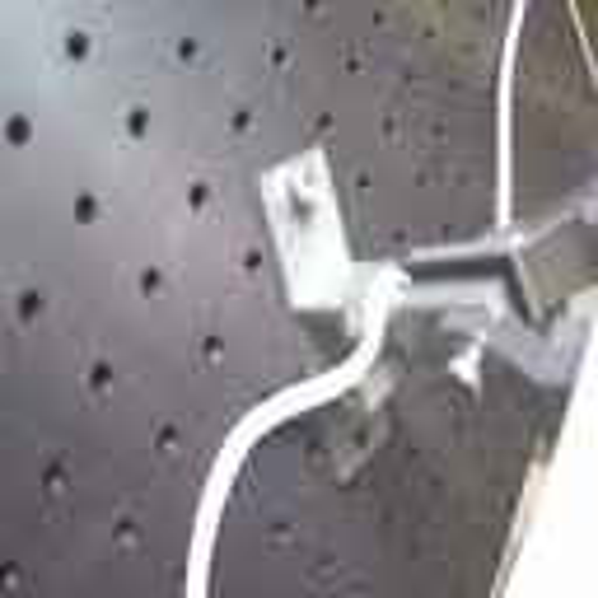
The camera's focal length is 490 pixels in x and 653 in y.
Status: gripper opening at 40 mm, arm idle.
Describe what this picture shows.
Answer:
A metal bracket is mounted on a dark panel full of holes, with a white cable curving down in front of it and dark grey parts to the right.
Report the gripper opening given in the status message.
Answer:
The gripper opening is 40 mm.
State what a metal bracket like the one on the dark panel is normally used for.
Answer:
Holding or mounting parts
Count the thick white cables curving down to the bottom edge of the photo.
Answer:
One
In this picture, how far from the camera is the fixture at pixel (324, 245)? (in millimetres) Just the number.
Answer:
170
